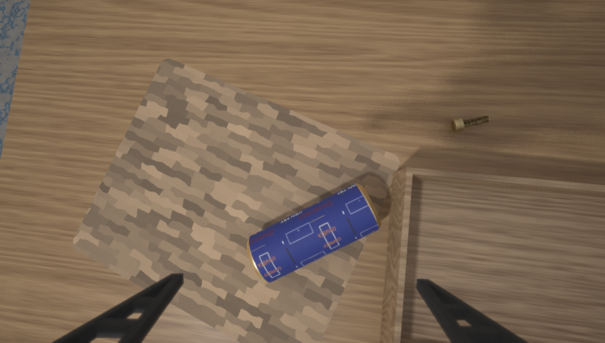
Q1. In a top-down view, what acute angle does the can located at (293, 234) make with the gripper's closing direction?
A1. 28 degrees.

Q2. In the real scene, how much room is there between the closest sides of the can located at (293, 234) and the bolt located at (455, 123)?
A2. 0.121 metres.

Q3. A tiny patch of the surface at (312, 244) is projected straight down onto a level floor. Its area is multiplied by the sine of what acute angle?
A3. 72 degrees.

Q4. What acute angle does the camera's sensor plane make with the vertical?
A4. 82 degrees.

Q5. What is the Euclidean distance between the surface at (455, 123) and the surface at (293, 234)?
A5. 0.210 metres.

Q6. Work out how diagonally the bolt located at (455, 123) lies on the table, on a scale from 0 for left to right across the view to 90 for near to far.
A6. 11 degrees.

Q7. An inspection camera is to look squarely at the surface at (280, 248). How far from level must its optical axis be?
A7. 85 degrees.

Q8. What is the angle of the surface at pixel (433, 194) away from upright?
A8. 90 degrees.

